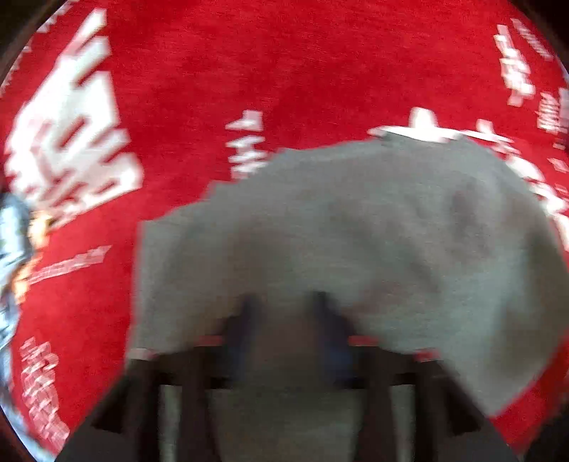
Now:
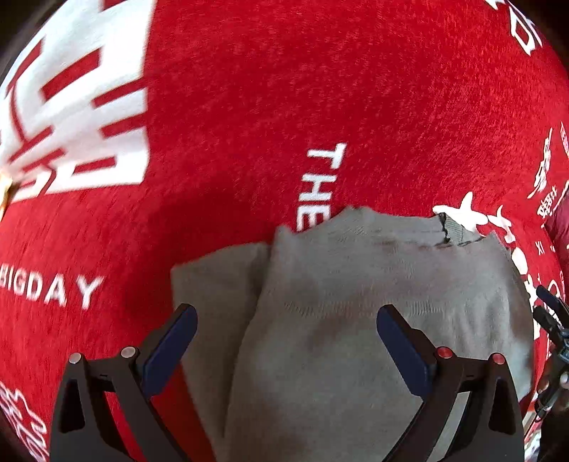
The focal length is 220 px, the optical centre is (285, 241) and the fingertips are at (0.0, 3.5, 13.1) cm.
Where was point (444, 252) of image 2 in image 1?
[380, 159]
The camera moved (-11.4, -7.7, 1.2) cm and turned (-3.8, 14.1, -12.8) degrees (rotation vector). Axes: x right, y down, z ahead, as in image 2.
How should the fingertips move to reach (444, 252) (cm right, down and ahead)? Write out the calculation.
Same point in image 1: (380, 159)
Lens distortion: too large to triangulate
Depth ≈ 18.7 cm
Right of the camera ≈ 16.8 cm
Down from the camera ≈ 1.1 cm
Offset = (right, down, depth) − fingertips = (16.8, 1.1, 18.7) − (0.0, 3.5, 13.1) = (16.8, -2.4, 5.6) cm
Would closing now pinch that exact spot? no
